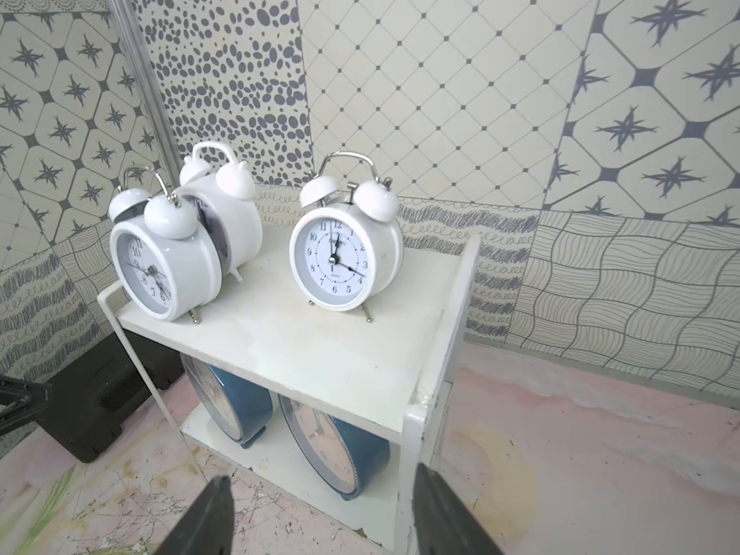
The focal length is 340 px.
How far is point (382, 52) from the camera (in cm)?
52.9
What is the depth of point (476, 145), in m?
0.536
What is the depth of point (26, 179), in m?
0.602
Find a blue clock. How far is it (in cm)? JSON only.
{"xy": [236, 401], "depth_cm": 32.8}
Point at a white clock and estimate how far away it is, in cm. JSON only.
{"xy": [347, 239], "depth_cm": 24.3}
